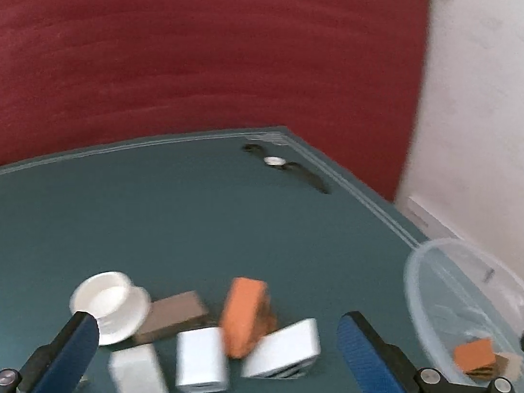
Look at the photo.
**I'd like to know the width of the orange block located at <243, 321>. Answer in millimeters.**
42

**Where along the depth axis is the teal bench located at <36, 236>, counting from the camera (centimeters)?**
31

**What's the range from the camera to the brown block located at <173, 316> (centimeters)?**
22

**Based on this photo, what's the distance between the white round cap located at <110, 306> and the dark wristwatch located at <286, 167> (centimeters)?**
35

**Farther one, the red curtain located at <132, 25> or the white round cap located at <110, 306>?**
red curtain

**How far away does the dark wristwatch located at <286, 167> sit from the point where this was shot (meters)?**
0.46

